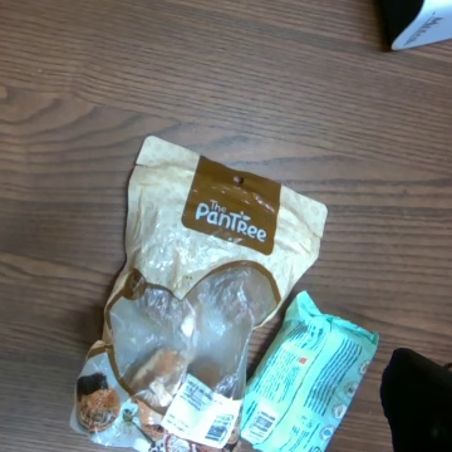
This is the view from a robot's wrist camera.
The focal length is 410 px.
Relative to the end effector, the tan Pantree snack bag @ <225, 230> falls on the right.
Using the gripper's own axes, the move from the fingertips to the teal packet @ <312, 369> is 10.8 cm right, 15.6 cm down and 15.4 cm forward.
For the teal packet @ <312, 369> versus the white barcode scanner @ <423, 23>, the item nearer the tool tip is the teal packet.
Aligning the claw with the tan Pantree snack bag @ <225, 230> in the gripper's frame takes 4.1 cm right and 5.5 cm down.
